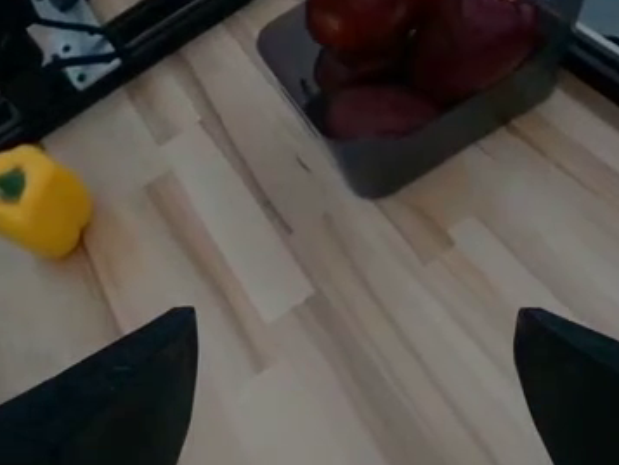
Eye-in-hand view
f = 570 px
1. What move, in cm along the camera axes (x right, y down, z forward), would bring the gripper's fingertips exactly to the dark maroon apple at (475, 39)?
[9.0, -13.6, 22.9]
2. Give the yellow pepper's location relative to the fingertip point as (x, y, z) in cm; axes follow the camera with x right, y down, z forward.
[-21.5, -4.7, 30.3]
